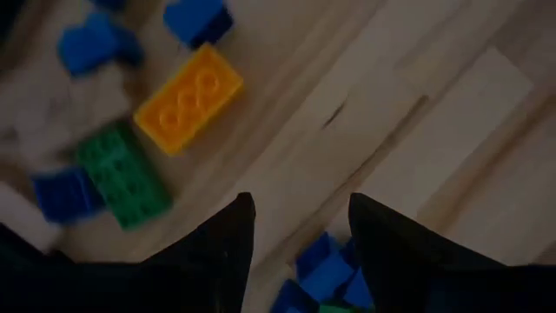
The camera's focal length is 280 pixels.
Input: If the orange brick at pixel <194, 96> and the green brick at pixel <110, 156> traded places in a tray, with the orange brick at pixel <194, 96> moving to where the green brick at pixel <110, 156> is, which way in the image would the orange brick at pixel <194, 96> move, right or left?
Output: left
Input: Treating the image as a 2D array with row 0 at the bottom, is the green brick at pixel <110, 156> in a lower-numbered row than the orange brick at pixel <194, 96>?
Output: yes
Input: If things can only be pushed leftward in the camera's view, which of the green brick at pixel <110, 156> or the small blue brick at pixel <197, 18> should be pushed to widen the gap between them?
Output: the green brick
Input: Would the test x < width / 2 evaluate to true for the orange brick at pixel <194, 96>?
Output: yes
